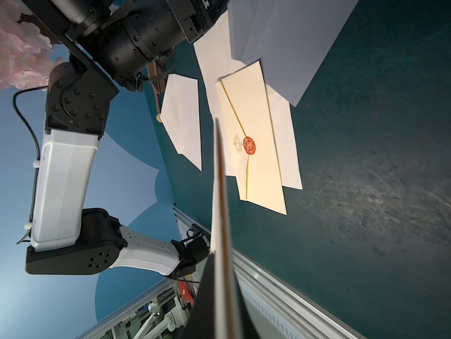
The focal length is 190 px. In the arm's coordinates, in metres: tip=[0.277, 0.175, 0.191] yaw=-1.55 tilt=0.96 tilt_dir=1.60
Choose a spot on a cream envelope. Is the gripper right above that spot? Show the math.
Cream envelope: at (249, 138)
Where the gripper would land: (367, 161)
Offset right in the image ≈ -0.161 m
Offset up in the image ≈ -0.027 m, after correcting for the viewing angle (in raw pixels, the point is above the landing spot)
Image right, in the arm's axes = (cos(yaw), sin(yaw)) = (cos(-1.55), sin(-1.55)) = (0.021, -1.000)
Image up, in the arm's axes = (-sin(yaw), cos(yaw)) = (1.000, 0.021)
Move = offset right × image right + offset up × image up = -0.161 × (0.021, -1.000) + (-0.027) × (1.000, 0.021) = (-0.030, 0.160) m
New position = tip + move = (0.277, 0.175) + (-0.030, 0.160) = (0.247, 0.335) m
Length of the move = √((-0.030)² + 0.160²) = 0.163 m
Lined up (within 0.02 m)? 0.163 ≥ 0.02, so no
